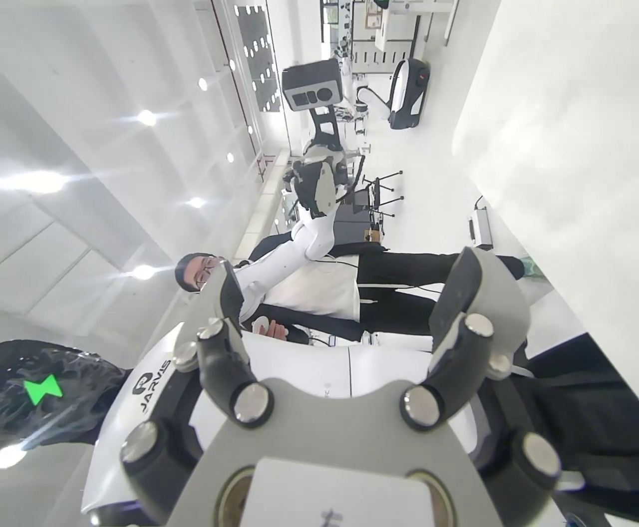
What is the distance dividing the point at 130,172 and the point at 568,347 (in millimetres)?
4873

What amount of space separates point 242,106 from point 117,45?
2434mm

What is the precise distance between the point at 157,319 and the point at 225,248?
1.869 meters

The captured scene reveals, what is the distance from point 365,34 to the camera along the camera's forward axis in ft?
8.673

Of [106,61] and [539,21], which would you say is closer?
[539,21]

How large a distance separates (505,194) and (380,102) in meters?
2.884

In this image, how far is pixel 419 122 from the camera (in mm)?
2641

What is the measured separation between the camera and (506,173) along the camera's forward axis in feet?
1.226

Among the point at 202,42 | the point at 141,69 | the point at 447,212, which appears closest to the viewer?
the point at 447,212

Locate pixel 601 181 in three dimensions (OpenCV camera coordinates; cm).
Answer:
(28.1, -6.9, 23.8)

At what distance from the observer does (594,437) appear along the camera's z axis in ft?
1.532

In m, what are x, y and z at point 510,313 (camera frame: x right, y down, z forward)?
(0.055, 0.022, 0.072)

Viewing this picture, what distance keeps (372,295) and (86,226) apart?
4052 millimetres

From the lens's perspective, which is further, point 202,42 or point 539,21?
point 202,42

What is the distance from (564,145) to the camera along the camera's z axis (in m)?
0.279

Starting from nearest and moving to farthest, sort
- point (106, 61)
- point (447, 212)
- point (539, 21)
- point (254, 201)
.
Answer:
point (539, 21) → point (447, 212) → point (106, 61) → point (254, 201)

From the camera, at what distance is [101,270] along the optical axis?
305.0cm

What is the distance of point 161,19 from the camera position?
3.590m

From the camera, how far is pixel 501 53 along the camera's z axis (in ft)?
1.288

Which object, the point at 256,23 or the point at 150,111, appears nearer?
the point at 150,111

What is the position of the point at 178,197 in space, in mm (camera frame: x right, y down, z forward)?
(-2938, -890, 4067)

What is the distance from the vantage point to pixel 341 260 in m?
0.960

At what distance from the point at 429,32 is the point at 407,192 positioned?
5.509 ft
